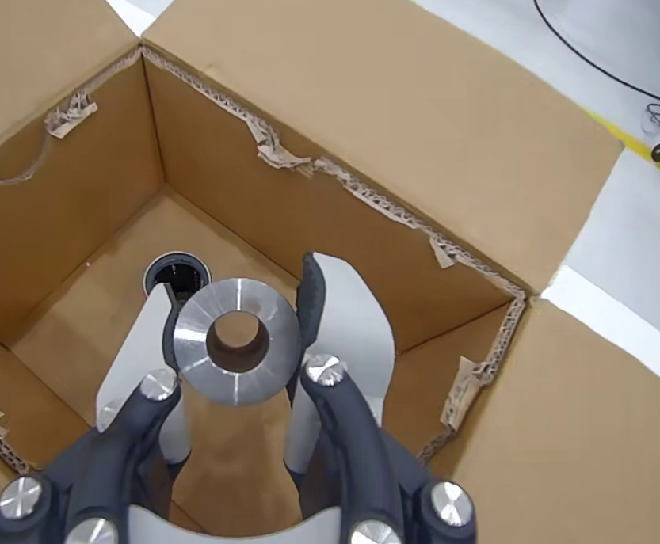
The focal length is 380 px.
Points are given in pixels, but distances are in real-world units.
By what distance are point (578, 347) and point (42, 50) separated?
1.148 feet

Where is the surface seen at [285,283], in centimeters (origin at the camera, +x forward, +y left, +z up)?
(35.8, 4.4, -1.2)

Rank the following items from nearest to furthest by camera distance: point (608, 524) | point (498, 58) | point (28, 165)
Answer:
1. point (608, 524)
2. point (28, 165)
3. point (498, 58)

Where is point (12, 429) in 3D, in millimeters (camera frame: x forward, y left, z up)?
(147, 149, -75)

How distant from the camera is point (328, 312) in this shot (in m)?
0.096

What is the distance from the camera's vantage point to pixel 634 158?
1.672m

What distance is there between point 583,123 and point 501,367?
0.531 ft

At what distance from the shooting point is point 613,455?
7.77 inches

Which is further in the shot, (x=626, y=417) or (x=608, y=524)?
(x=626, y=417)

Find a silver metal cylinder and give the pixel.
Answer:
(236,343)

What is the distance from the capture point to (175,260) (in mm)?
268

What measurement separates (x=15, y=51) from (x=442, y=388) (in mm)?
322

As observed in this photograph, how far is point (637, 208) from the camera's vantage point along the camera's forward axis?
154.4 cm

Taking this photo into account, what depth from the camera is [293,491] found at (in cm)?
28.7

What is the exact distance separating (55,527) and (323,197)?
22.7cm

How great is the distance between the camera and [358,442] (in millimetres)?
72

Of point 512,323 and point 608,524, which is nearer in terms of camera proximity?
point 608,524

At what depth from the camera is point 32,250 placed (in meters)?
0.246
